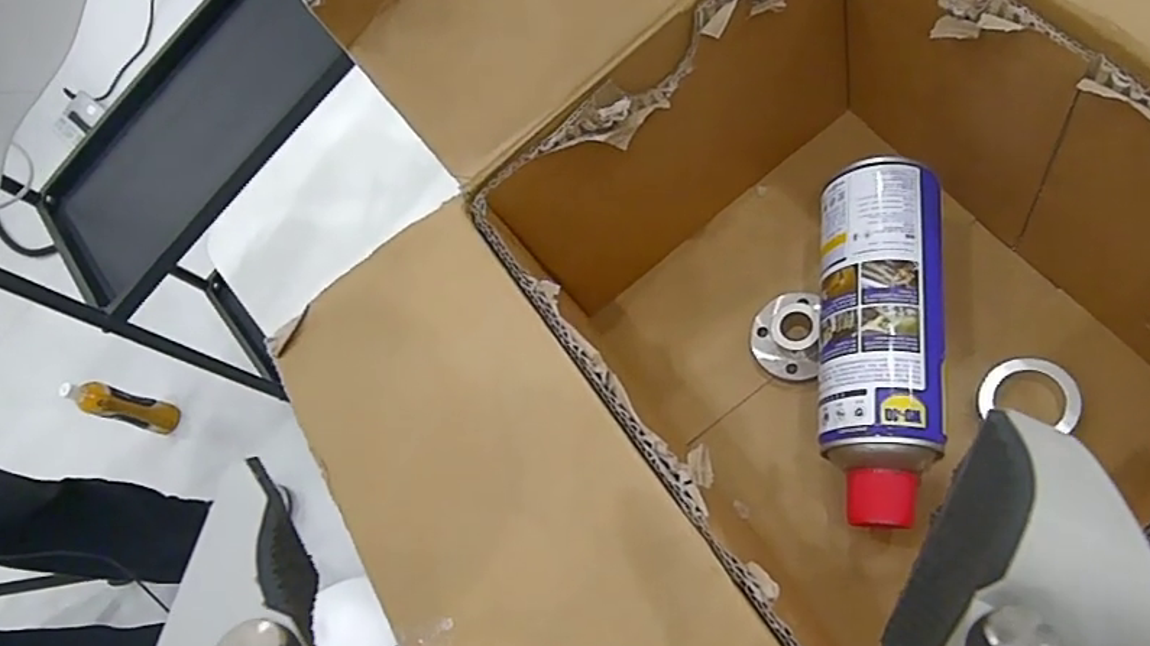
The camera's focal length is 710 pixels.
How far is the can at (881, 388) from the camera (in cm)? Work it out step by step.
Real size ≈ 19.9 cm
Edges: (881, 158), (881, 526)
Apparent size = 526 - 158 = 368 px
Depth = focal length · real size / apparent size = 710 · 19.9 / 368 = 38.4 cm
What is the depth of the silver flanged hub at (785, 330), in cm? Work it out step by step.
Real size ≈ 5.4 cm
Edges: (785, 294), (785, 380)
Apparent size = 380 - 294 = 86 px
Depth = focal length · real size / apparent size = 710 · 5.4 / 86 = 44.6 cm
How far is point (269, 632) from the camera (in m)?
0.084
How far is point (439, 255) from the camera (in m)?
0.329
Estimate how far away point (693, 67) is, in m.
0.365
